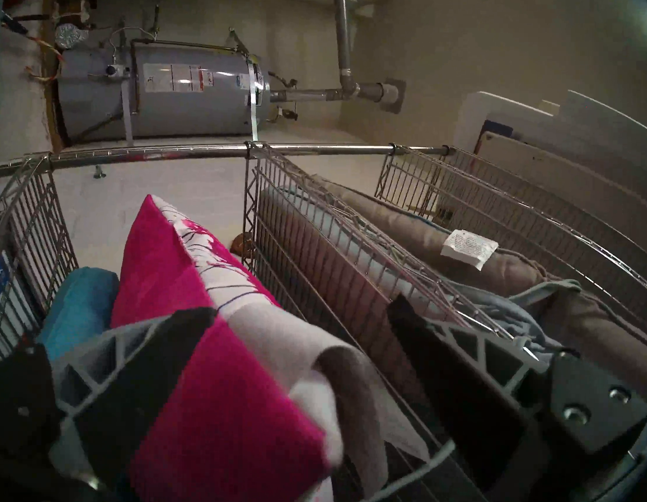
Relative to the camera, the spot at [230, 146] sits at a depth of 477 mm.
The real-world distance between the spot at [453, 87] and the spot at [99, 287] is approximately 2414 mm.
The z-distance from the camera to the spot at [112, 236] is 992 mm.
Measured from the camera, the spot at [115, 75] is 1337 mm away.
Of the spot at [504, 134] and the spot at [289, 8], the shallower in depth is the spot at [504, 134].
